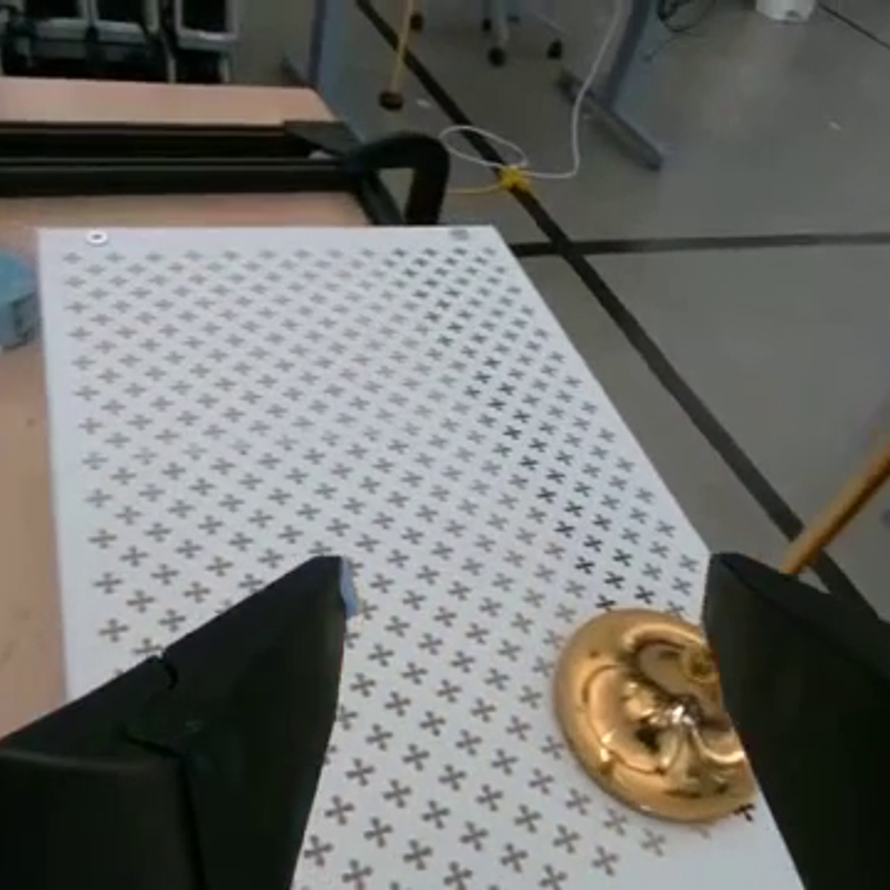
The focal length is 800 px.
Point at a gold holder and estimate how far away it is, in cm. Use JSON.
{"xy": [636, 693], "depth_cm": 23.4}
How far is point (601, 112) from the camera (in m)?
3.002
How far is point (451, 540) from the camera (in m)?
0.272
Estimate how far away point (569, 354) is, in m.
0.357
